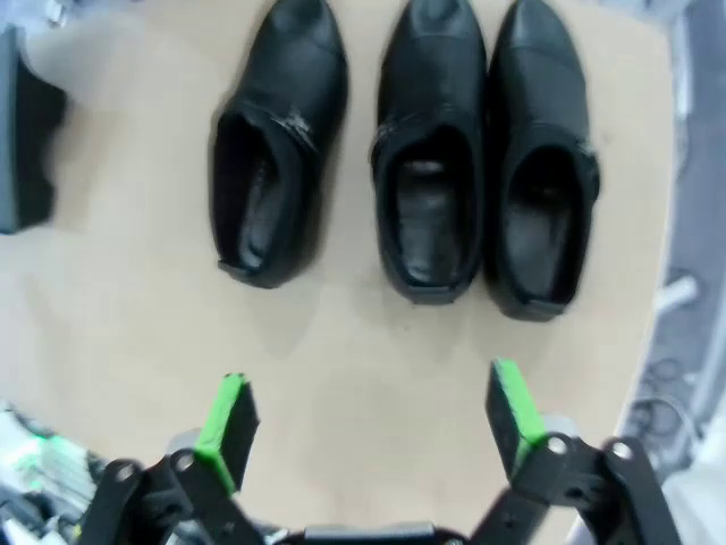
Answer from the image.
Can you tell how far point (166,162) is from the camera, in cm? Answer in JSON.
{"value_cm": 37.0}
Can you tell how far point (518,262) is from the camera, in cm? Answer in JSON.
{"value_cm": 28.8}
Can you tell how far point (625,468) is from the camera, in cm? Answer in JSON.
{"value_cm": 7.5}
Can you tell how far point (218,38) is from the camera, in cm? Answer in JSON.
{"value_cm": 34.5}
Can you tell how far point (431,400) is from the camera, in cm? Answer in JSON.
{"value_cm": 35.6}
